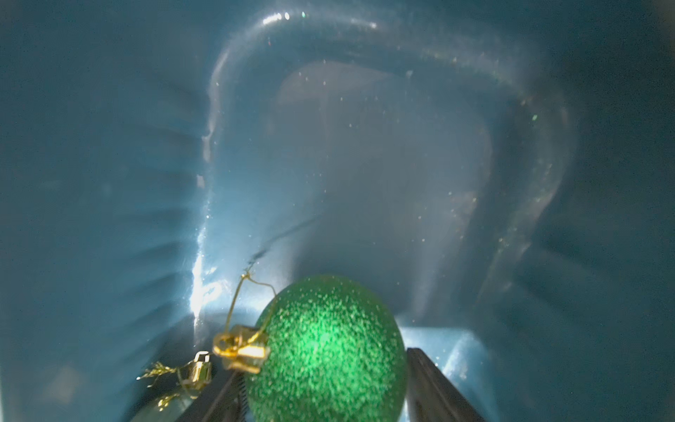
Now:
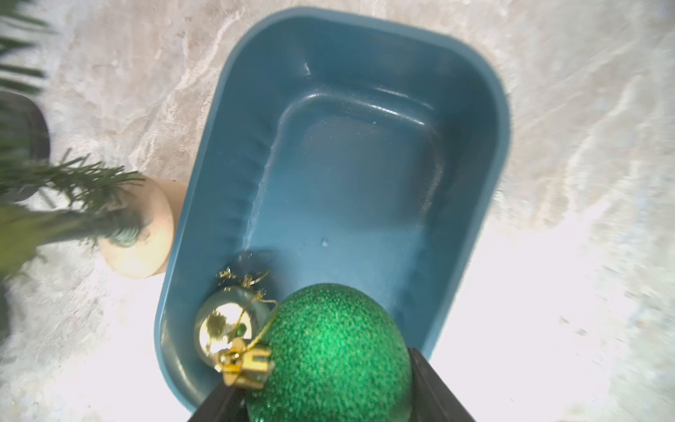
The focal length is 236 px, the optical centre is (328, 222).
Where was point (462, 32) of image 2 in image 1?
out of view
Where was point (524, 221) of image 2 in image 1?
out of view
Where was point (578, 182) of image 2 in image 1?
out of view
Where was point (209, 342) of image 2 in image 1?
out of view
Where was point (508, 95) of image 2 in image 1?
out of view
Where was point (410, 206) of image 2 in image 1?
[476, 236]
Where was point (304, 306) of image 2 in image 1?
moved
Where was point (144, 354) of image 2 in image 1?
out of view
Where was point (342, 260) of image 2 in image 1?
hidden
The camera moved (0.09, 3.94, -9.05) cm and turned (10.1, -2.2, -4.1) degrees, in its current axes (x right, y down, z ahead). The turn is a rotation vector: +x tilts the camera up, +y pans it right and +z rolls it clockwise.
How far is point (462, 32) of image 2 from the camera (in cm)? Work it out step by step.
Same point in image 1: out of view, so can't triangulate
Depth ≈ 17.9 cm
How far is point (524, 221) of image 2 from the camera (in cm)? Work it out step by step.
Same point in image 1: out of view, so can't triangulate
Depth ≈ 17.4 cm
